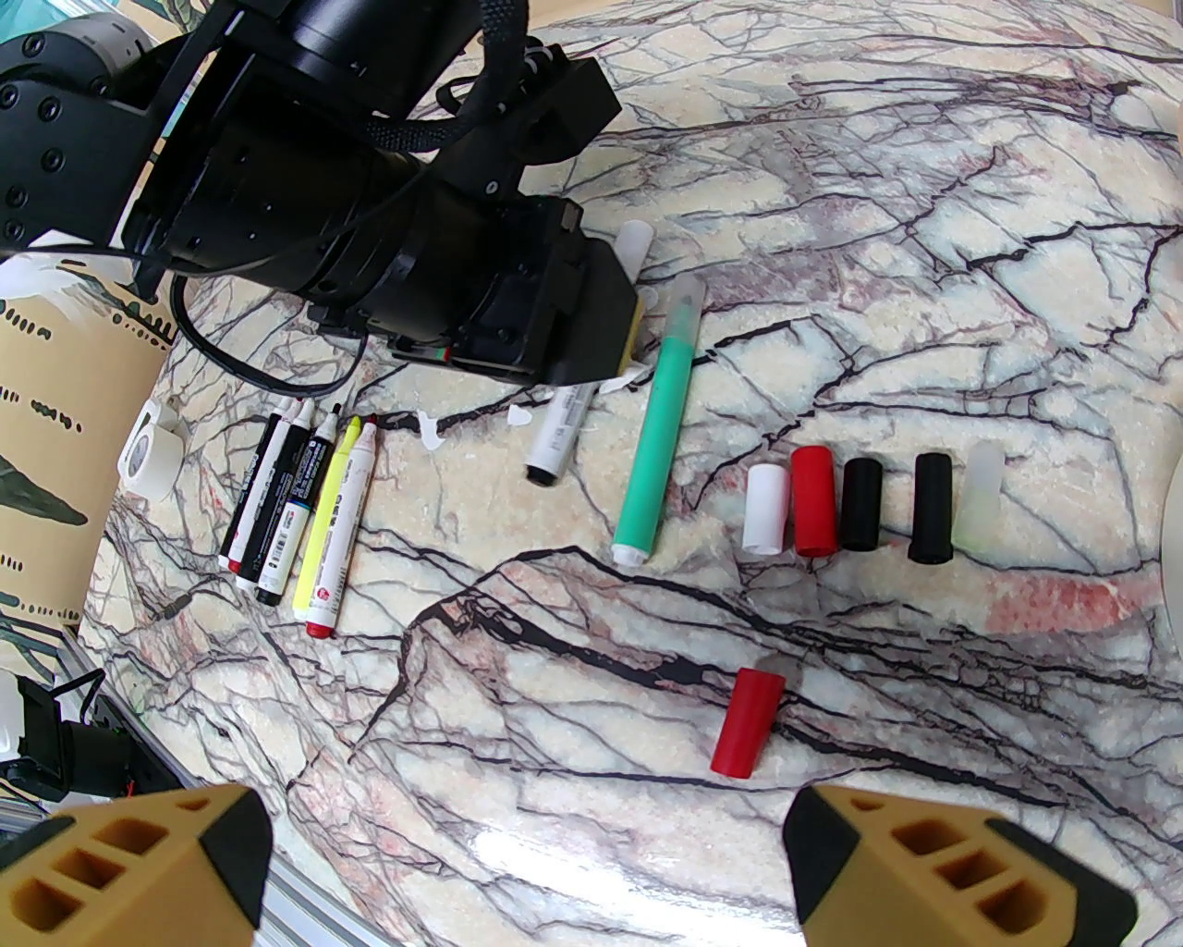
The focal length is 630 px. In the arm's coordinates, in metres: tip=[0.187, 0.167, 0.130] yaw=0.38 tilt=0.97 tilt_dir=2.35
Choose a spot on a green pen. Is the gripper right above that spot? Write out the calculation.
Green pen: pixel (661, 436)
Spot straight below the gripper: (723, 743)
Gap right in the image ~ -0.017 m
Gap up in the image ~ 0.120 m
Image right, in the arm's axes = (cos(yaw), sin(yaw)) = (cos(0.38), sin(0.38)) = (0.929, 0.371)
Image up, in the arm's axes = (-sin(yaw), cos(yaw)) = (-0.371, 0.929)
Move = gap right * image right + gap up * image up = -0.017 * (0.929, 0.371) + 0.120 * (-0.371, 0.929) = (-0.060, 0.105) m
Target = tip + move = (0.187, 0.167) + (-0.060, 0.105) = (0.127, 0.272) m
Length of the move = sqrt((-0.060)**2 + 0.105**2) = 0.121 m
Lined up (within 0.02 m)? 0.121 >= 0.02, so no
